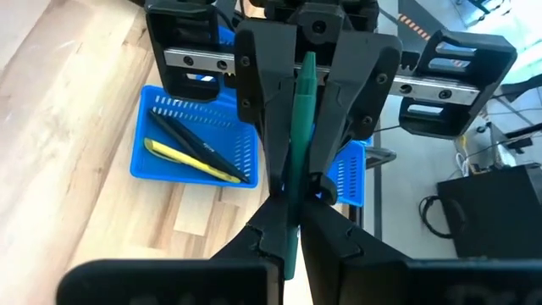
depth reading for the point at (141, 170):
13 inches
depth reading for the point at (237, 141):
16 inches
depth reading for the point at (434, 233):
76 inches
depth reading for the point at (56, 68):
13 inches
depth reading for the point at (445, 242):
78 inches
depth reading for the point at (519, 214):
65 inches
straight-line distance the point at (141, 170) to the point at (180, 119):
4 inches
viewer distance to the point at (180, 119):
15 inches
